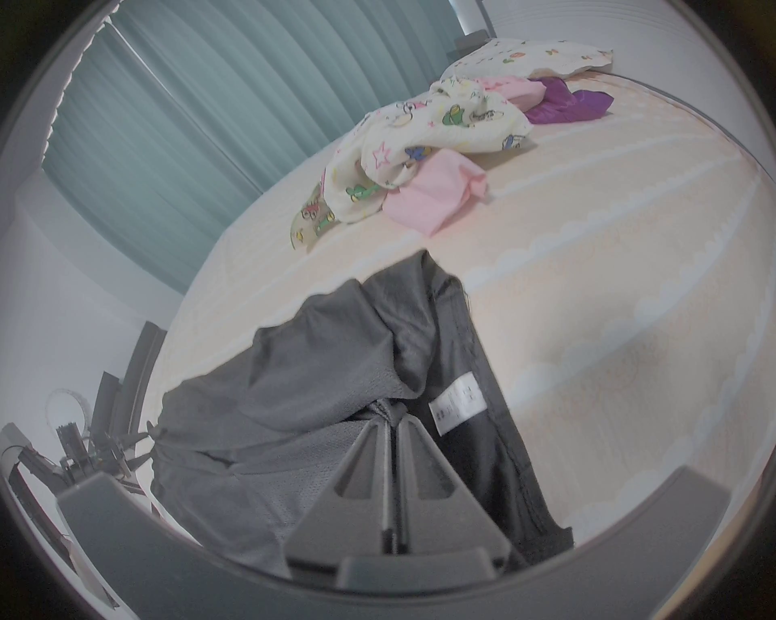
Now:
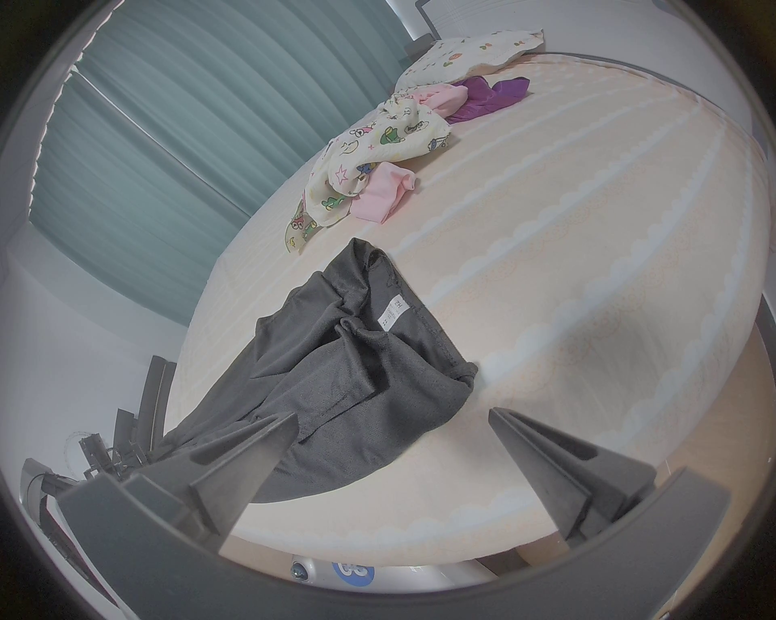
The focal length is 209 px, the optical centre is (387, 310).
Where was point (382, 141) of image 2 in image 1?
[445, 120]
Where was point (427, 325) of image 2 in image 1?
[509, 447]
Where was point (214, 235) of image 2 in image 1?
[223, 206]
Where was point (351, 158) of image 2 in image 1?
[400, 134]
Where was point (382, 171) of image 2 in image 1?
[442, 161]
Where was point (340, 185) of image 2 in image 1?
[376, 170]
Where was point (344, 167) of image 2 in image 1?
[388, 145]
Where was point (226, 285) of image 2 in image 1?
[223, 267]
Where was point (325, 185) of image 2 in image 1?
[354, 166]
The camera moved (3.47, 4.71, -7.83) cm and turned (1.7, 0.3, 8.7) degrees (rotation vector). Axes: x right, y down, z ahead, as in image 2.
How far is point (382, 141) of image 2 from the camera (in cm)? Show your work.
Match in image 1: (445, 120)
Lens distortion: too large to triangulate
Estimated depth ≈ 24.5 cm
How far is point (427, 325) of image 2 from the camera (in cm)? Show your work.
Match in image 1: (509, 447)
Lens distortion: too large to triangulate
Estimated depth ≈ 15.8 cm
